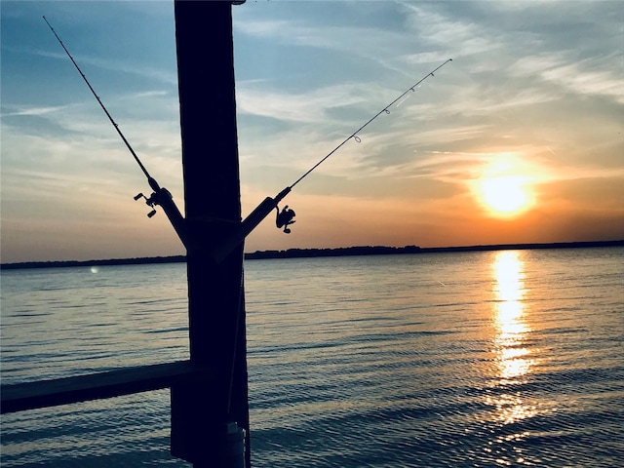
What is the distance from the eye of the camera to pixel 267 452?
10062mm

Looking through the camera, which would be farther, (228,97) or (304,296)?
(304,296)

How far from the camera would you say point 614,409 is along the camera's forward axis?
38.4 ft

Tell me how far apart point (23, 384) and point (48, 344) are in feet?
76.8

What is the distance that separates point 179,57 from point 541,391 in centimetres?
1263

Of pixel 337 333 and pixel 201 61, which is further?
pixel 337 333

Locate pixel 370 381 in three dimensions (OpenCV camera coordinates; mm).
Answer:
(1530, 3831, 14891)

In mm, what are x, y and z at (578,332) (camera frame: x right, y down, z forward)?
(10675, 3962, 22984)

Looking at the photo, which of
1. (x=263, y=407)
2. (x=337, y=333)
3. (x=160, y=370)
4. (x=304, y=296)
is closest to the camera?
(x=160, y=370)

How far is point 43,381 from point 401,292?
159 ft

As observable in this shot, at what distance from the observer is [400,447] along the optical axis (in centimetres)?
1012

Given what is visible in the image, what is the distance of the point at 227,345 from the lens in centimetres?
379

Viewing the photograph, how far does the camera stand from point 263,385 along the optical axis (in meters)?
14.8

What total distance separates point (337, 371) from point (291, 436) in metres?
5.63

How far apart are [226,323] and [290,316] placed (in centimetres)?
2911

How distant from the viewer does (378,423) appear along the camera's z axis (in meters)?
11.4

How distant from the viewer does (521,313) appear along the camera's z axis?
106ft

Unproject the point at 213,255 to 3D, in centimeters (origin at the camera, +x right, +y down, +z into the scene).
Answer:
(-63, 14, 366)

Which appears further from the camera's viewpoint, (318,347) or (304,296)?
(304,296)

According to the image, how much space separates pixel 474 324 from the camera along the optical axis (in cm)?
2802

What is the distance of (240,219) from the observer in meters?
3.97

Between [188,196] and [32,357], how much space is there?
2071 cm

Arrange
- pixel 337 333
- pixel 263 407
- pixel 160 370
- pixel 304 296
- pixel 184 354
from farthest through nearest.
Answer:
1. pixel 304 296
2. pixel 337 333
3. pixel 184 354
4. pixel 263 407
5. pixel 160 370
